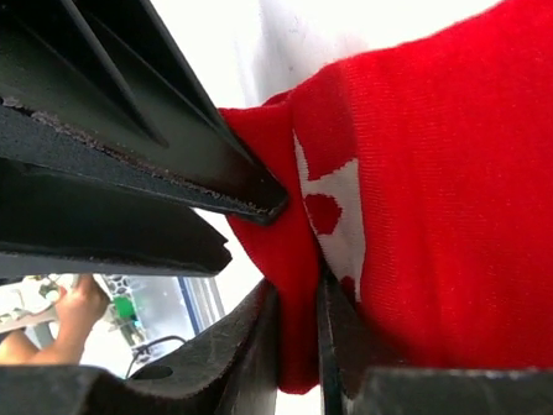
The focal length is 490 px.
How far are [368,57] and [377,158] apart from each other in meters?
0.021

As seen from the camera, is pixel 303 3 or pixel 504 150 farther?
pixel 303 3

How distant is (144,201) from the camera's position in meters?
0.146

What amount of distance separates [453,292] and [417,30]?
0.053m

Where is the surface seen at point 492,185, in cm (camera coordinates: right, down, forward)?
(3.8, -0.4, 8.3)

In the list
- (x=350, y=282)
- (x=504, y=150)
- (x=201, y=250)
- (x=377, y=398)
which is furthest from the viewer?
(x=201, y=250)

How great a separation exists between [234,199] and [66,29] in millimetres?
51

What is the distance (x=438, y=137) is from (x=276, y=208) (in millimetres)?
52

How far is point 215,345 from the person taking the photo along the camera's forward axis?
90mm

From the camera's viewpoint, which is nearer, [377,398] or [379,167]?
[377,398]

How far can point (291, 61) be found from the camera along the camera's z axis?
145 millimetres

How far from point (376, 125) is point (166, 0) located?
0.556 feet

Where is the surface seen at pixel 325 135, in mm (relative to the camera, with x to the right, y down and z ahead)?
(12, -18, 120)

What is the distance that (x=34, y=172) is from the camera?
131mm

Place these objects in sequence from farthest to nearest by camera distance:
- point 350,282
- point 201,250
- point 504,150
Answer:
point 201,250
point 350,282
point 504,150

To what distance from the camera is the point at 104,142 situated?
0.099 metres

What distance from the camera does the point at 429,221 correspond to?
0.096 metres

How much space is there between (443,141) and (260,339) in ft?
0.172

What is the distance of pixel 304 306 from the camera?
0.444ft

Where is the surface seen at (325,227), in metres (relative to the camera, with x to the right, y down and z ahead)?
(0.013, 0.005, 0.130)

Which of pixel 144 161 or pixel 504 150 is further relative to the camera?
pixel 144 161

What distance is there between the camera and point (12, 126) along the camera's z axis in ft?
0.295

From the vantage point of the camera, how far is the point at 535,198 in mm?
76
